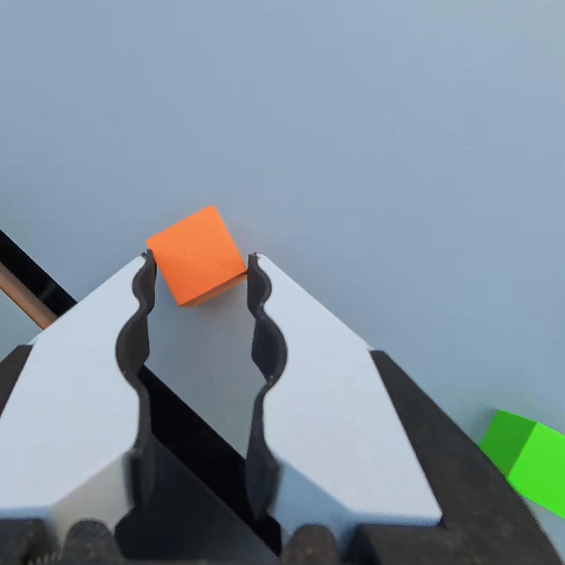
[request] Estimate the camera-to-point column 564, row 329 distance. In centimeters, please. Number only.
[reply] 20.3
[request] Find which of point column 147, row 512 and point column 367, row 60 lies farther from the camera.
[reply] point column 367, row 60
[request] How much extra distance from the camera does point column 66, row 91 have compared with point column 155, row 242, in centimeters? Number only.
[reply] 5.9
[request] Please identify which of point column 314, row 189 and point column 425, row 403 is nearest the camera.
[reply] point column 425, row 403
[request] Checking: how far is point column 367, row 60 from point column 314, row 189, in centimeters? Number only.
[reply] 6.3
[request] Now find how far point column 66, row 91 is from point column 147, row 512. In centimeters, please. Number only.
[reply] 20.0
